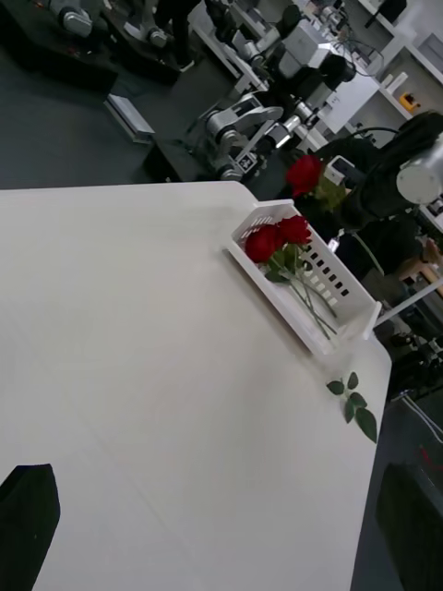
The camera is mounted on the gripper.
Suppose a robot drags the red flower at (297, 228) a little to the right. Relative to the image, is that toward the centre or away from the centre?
away from the centre

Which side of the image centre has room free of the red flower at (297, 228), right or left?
left

